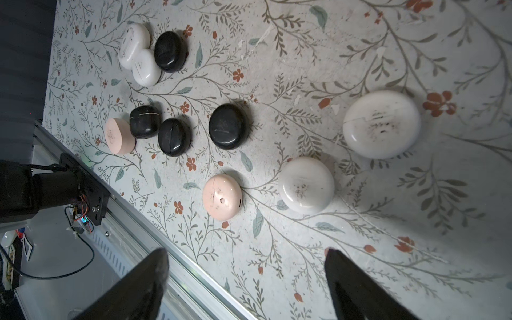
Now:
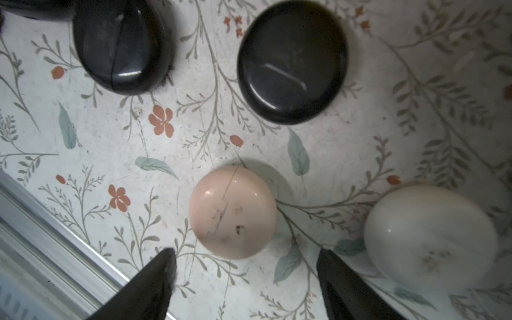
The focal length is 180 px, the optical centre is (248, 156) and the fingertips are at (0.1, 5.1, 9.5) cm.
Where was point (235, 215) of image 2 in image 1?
[218, 194]
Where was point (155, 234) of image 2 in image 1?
[195, 223]
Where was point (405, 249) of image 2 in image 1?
[287, 189]
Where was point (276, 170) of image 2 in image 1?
[239, 172]
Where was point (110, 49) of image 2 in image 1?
[169, 141]
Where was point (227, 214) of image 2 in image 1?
[215, 194]
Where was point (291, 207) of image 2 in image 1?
[250, 189]
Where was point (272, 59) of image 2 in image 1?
[216, 127]
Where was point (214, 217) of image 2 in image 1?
[211, 197]
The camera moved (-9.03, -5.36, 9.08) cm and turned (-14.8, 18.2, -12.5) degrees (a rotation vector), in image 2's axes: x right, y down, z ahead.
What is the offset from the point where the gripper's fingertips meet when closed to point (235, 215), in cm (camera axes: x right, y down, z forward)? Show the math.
Match in image 1: (218, 194)
Lens distortion: small
Without the rotation = (218, 194) rotated by (14.8, -18.2, 12.5) degrees = (152, 134)
Parallax in x = 152 - 235 = -83 px
Pixels from centre = 152 - 248 = -96 px
Depth = (focal length × move right - pixels from centre × move ahead) / parallax = (180 × (-9.03) - (-96) × 9.08) / (-83) = (-1625.4 - (-871.68)) / (-83) = -753.72 / (-83) = 9.1 cm
Right of the camera ≈ -0.6 cm
Down from the camera ≈ 2.8 cm
Offset = (right, down, depth) - fingertips = (-0.6, 2.8, 9.1) - (0.1, 5.1, 9.5) = (-0.7, -2.3, -0.4) cm
Between the fingers? no
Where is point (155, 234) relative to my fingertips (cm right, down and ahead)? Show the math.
Match in image 1: (195, 223)
Lens distortion: small
Without the rotation = (195, 223) rotated by (14.8, -18.2, 12.5) degrees = (119, 160)
Parallax in y = 160 - 234 = -74 px
Pixels from centre = 160 - 156 = 4 px
Depth = (focal length × move down - pixels from centre × move ahead) / parallax = (180 × (-5.36) - 4 × 9.08) / (-74) = (-964.8 - 36.32) / (-74) = -1001.12 / (-74) = 13.5 cm
Right of the camera ≈ -7.0 cm
Down from the camera ≈ 5.4 cm
Offset = (right, down, depth) - fingertips = (-7.0, 5.4, 13.5) - (0.1, 5.1, 9.5) = (-7.1, 0.3, 4.0) cm
Between the fingers? no
